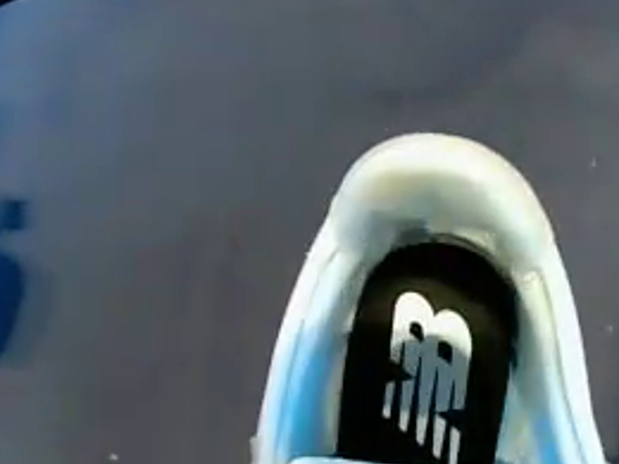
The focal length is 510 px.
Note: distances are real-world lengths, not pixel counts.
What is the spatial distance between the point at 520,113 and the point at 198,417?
220mm

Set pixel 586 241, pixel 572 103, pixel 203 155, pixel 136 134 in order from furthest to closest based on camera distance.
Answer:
pixel 136 134 > pixel 203 155 > pixel 572 103 > pixel 586 241

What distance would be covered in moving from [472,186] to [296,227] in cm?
14.8

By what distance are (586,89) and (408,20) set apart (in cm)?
11.3

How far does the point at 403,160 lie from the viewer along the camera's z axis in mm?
108

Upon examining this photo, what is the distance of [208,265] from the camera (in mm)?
253

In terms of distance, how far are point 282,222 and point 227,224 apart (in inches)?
1.19

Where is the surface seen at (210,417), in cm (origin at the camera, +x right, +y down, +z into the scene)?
(-5.0, 8.3, 22.3)

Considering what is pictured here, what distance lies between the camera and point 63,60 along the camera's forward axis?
0.37 metres

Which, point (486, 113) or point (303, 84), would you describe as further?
point (303, 84)

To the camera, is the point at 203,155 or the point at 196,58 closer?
the point at 203,155

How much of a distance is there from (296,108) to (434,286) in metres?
0.15

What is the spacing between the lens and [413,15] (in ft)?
0.94

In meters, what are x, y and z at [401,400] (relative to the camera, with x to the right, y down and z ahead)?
(0.030, 0.056, 0.159)

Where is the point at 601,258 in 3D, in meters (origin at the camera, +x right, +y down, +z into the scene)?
(0.132, 0.008, 0.202)

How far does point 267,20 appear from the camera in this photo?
31.5cm

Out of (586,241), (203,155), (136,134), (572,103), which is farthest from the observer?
(136,134)

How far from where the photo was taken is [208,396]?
0.746 ft

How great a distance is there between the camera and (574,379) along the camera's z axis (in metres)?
0.11

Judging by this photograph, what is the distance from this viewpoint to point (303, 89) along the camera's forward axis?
0.28 meters

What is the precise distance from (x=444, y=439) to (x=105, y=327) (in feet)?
0.63

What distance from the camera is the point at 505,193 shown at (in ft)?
0.34

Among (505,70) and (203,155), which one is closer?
(505,70)
